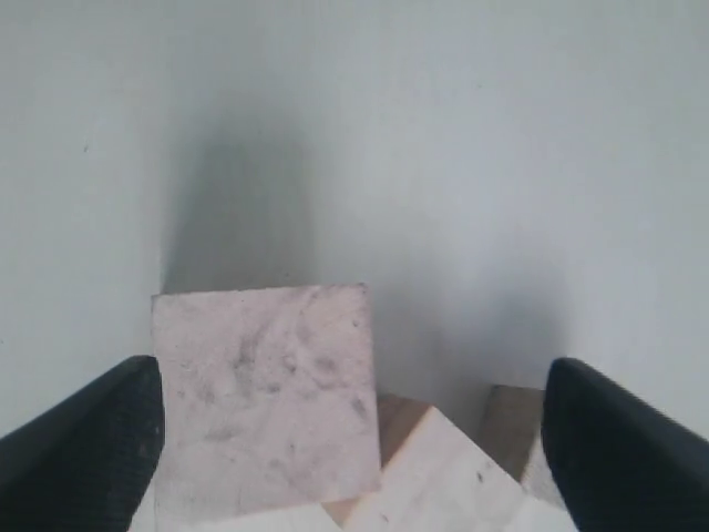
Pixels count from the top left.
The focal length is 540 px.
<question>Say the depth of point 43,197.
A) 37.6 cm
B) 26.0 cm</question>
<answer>B)</answer>
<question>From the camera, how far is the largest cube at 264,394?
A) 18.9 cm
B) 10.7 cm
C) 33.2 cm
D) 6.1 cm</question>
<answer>A)</answer>
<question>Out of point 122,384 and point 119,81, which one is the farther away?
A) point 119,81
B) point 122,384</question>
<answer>A)</answer>
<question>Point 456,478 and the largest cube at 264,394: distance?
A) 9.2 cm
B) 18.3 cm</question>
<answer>A)</answer>
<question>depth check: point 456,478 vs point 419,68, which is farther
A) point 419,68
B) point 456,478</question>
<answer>A)</answer>
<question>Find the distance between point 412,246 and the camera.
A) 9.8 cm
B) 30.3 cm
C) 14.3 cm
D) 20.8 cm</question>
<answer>B)</answer>
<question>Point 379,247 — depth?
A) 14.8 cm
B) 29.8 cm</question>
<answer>B)</answer>
